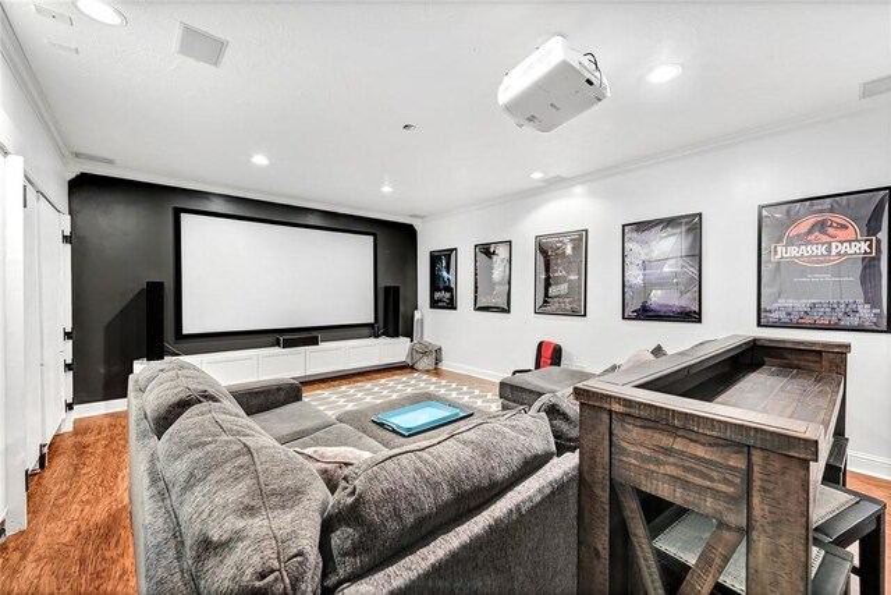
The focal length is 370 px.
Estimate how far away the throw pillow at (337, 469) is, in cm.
114.2
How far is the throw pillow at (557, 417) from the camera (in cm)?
143.2
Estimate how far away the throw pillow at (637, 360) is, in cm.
266.8
